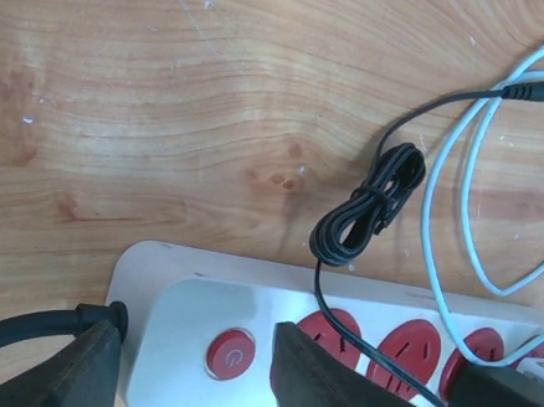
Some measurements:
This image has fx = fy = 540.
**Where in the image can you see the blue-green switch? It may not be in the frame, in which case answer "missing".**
missing

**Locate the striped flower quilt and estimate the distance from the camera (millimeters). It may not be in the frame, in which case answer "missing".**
missing

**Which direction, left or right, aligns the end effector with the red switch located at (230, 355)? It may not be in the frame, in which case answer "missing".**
right

